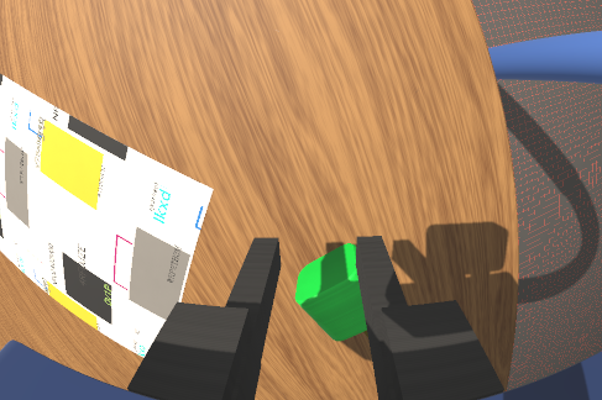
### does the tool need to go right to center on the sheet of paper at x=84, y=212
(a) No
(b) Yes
a

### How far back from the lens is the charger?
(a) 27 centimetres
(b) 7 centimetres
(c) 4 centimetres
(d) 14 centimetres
d

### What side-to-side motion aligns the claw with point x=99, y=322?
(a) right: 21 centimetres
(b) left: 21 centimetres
b

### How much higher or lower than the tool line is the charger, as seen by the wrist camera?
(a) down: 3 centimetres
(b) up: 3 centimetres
a

